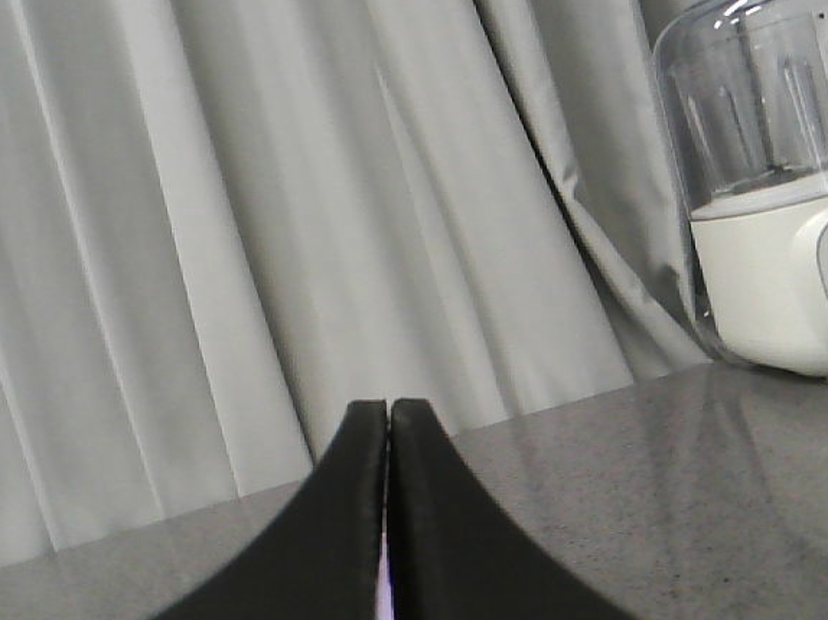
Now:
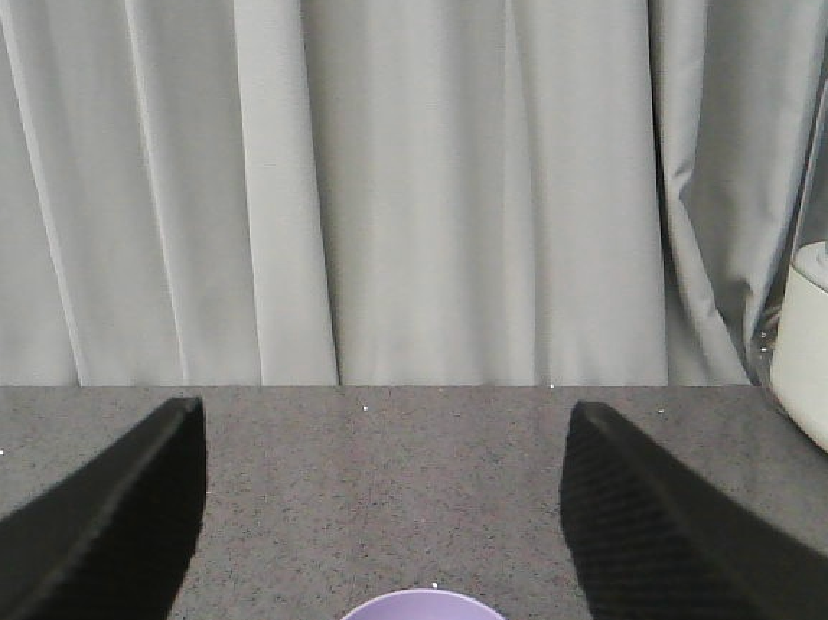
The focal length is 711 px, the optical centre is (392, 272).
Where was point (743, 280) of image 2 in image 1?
[666, 265]
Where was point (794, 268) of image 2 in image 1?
[693, 222]
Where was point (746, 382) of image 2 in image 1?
[708, 361]
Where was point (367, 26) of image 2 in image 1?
[265, 127]
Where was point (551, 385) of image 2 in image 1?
[525, 414]
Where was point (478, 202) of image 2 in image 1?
[402, 253]
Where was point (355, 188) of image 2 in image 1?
[289, 271]
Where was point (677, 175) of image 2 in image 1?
[565, 179]
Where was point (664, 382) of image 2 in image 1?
[630, 381]
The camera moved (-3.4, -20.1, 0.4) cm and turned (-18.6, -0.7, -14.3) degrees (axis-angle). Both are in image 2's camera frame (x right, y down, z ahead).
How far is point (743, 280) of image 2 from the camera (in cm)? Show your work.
Match in image 1: (666, 265)
Lens distortion: small
Without the rotation = (666, 265) rotated by (18.6, 0.7, 14.3) degrees = (710, 102)
Disparity in y = 102 - 280 = -178 px
Pixels from centre = 102 - 272 = -170 px
Depth = (focal length * move down - pixels from centre * move ahead) / disparity = (711 * (-20.1) - (-170) * 0.4) / (-178) = (-14291.1 - (-68)) / (-178) = -14223.1 / (-178) = 79.9 cm
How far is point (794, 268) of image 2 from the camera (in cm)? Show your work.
Match in image 1: (693, 222)
Lens distortion: small
Without the rotation = (693, 222) rotated by (18.6, 0.7, 14.3) degrees = (755, 63)
Disparity in y = 63 - 268 = -205 px
Pixels from centre = 63 - 272 = -209 px
Depth = (focal length * move down - pixels from centre * move ahead) / disparity = (711 * (-20.1) - (-209) * 0.4) / (-205) = (-14291.1 - (-83.6)) / (-205) = -14207.5 / (-205) = 69.3 cm
